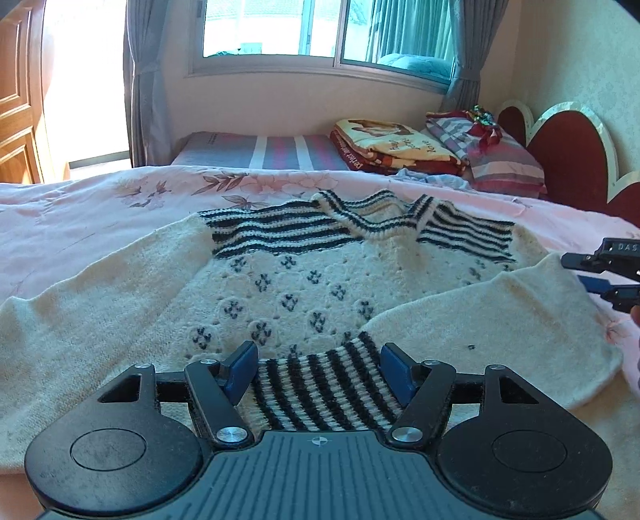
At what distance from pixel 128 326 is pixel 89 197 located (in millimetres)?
241

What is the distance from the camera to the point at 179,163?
114.4 centimetres

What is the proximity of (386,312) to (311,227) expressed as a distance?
107 mm

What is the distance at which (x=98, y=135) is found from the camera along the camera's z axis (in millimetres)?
1760

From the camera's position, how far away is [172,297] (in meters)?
0.18

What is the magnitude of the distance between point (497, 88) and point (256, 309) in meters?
2.19

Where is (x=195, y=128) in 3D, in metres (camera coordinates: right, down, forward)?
(-0.721, -0.862, 1.466)

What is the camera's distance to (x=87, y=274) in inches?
7.19

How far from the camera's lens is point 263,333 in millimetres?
170

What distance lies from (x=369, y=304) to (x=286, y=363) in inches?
2.84

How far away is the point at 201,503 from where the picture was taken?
40mm

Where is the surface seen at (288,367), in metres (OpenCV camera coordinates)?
(-0.017, 0.047, 0.152)

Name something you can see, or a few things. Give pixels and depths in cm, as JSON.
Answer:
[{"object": "pink floral bedspread", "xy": [80, 208], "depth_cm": 25.8}]

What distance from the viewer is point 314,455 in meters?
0.06

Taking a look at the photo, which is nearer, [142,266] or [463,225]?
[142,266]

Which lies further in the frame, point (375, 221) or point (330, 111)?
point (330, 111)

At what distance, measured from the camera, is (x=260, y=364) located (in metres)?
0.15

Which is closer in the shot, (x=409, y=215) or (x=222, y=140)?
(x=409, y=215)
